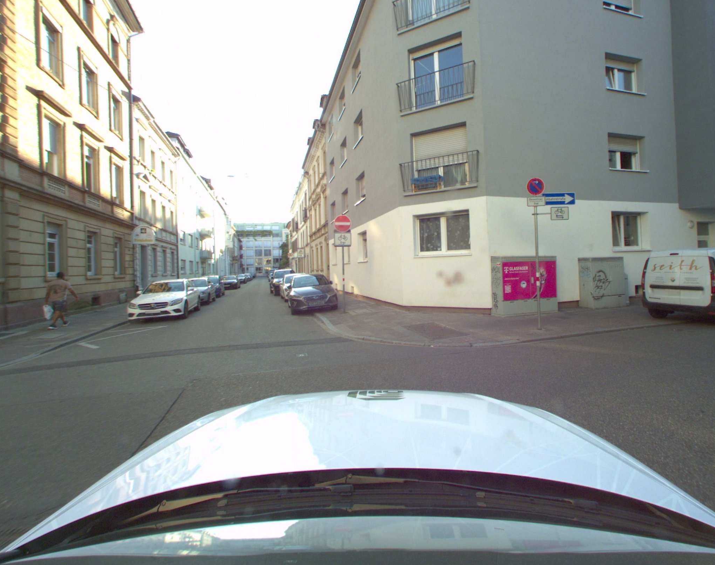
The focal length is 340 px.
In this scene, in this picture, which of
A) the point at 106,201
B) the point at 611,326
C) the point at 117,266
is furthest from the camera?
the point at 117,266

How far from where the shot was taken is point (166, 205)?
28.2 metres

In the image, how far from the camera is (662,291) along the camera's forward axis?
8.08 meters

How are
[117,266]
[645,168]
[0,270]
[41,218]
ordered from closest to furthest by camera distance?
[0,270]
[645,168]
[41,218]
[117,266]

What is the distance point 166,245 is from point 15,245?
17.8 metres

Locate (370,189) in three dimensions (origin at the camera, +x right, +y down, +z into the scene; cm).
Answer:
(58, -380, 1384)

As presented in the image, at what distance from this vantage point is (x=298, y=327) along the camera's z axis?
33.1ft

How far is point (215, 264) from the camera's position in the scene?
53495 millimetres

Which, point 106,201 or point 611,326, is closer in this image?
point 611,326

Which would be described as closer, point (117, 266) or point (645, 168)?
point (645, 168)

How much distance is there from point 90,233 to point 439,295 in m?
16.2

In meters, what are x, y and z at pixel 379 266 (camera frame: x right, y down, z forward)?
(0.91, -0.62, 13.24)

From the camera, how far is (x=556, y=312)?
9768 mm

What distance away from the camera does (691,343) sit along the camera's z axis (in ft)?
19.7

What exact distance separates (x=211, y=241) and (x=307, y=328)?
48502 mm

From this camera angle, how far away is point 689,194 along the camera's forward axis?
37.4ft

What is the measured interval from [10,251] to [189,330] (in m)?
6.14

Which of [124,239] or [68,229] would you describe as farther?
[124,239]

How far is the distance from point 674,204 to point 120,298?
82.7 feet

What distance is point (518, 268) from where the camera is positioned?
946 cm

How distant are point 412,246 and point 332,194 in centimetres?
1241

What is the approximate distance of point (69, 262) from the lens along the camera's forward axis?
14.1 m

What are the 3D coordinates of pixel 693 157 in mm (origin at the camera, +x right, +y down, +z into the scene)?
(11771, -4291, 11194)
